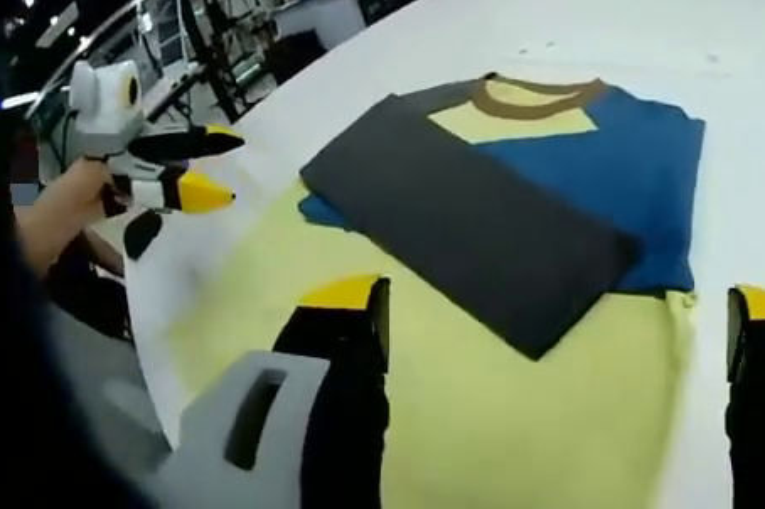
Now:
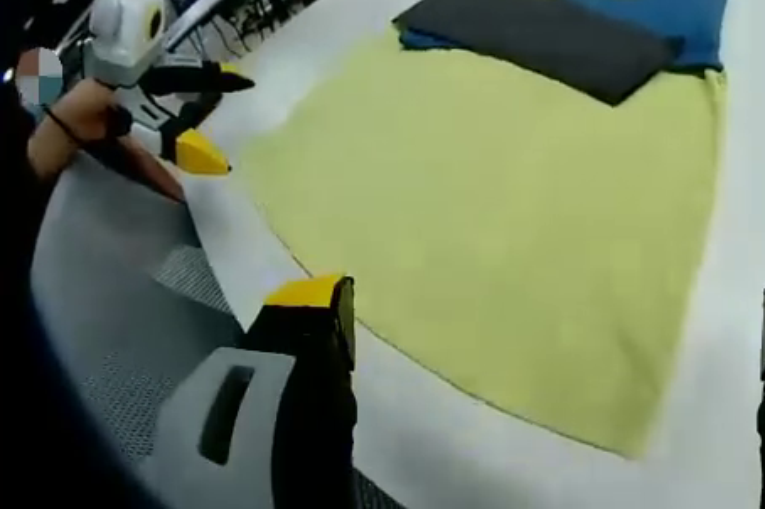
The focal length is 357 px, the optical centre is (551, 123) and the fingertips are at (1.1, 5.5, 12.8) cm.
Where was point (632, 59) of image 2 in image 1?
[563, 284]
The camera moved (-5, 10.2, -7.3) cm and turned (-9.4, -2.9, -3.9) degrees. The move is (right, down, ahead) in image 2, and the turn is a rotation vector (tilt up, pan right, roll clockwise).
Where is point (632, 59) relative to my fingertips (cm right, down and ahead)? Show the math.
Match in image 1: (563, 284)
Lens distortion: small
Corrected for the turn = (563, 284) rotated by (9.4, 2.9, 3.9) degrees = (571, 219)
Parallax in y = 219 − 59 = 160 px
Pixels from centre = 219 − 123 = 96 px
Depth = (focal length × move down − pixels from centre × move ahead) / parallax = (357 × 10.2 − 96 × (-7.3)) / 160 = (3641.4 − (-700.8)) / 160 = 4342.2 / 160 = 27.1 cm
Right of the camera ≈ 6.3 cm
Down from the camera ≈ -5.0 cm
From the fingertips = (right, down, depth) − fingertips = (6.3, -5.0, 27.1) − (1.1, 5.5, 12.8) = (5.2, -10.5, 14.3) cm
Would the fingertips close on that exact spot? no
